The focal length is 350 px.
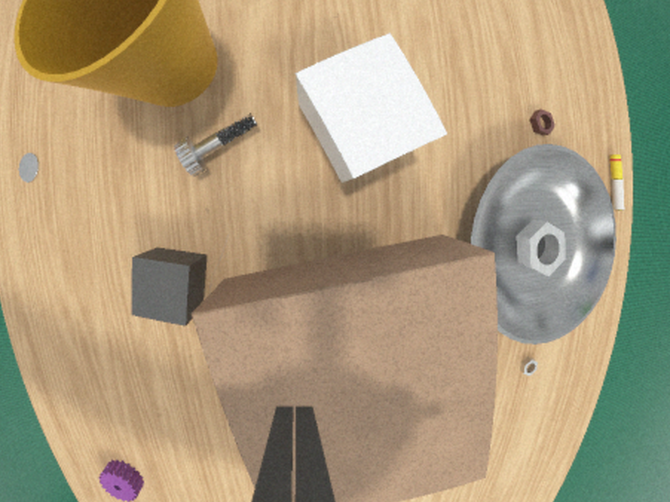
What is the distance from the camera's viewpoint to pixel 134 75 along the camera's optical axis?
0.11 metres

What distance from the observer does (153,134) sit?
19.6cm

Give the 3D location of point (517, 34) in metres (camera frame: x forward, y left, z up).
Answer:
(0.202, -0.139, 0.160)

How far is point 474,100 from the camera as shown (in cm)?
20.8

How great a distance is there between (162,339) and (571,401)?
358 mm

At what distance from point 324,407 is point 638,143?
1.61 meters

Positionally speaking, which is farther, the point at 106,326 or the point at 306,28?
the point at 106,326

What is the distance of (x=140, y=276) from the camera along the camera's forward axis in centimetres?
17.5

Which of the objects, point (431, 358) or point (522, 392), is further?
point (522, 392)

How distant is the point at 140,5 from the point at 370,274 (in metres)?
0.20

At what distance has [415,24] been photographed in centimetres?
19.7

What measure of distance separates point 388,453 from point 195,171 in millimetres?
193

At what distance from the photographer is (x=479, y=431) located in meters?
0.17

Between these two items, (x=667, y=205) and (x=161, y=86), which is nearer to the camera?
(x=161, y=86)

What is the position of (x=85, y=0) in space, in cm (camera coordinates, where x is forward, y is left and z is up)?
(11.2, 11.9, 13.2)

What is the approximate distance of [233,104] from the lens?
19.8 centimetres

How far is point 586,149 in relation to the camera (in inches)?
8.64
